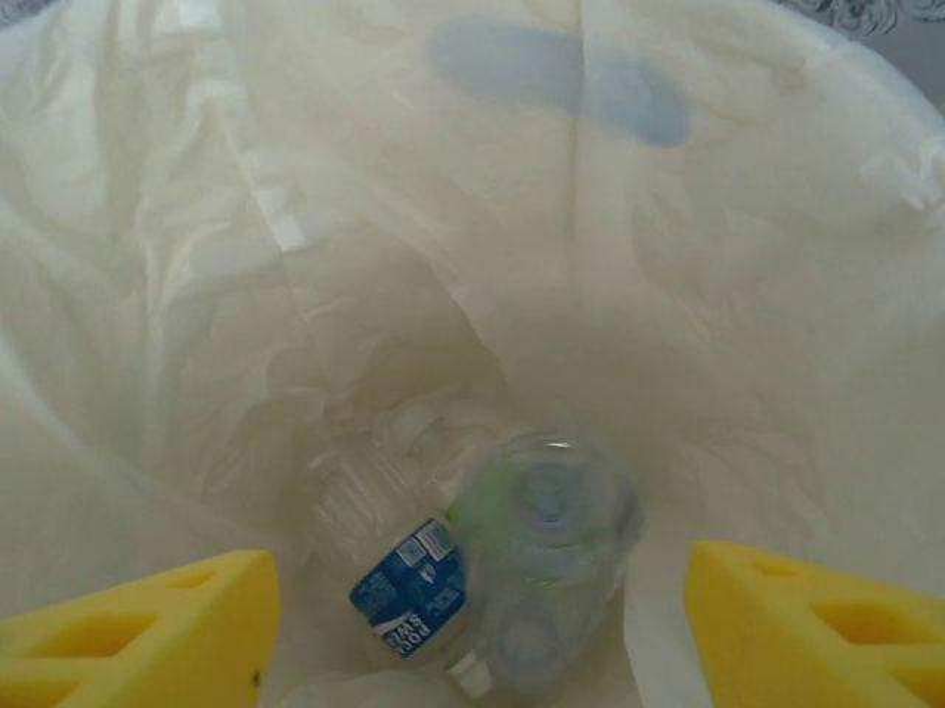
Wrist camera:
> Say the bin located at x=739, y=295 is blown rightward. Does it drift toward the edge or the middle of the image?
the edge
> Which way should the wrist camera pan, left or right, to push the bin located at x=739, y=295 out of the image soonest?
left
